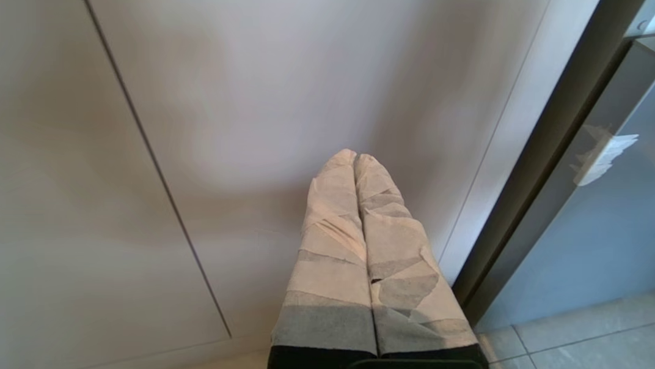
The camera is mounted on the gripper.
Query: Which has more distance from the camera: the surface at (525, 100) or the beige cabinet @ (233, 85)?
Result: the surface at (525, 100)
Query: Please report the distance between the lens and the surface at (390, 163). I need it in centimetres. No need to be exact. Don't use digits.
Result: fifty-six centimetres
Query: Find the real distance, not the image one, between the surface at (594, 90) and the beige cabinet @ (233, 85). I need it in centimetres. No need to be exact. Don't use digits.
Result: forty-six centimetres
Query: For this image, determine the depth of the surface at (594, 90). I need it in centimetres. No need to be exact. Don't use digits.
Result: fifty-three centimetres
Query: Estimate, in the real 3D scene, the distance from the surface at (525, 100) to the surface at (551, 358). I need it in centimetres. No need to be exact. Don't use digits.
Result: seventy-seven centimetres
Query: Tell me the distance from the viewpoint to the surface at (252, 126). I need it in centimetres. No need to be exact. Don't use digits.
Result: forty-five centimetres
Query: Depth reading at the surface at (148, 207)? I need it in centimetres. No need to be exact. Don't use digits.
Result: fifty centimetres
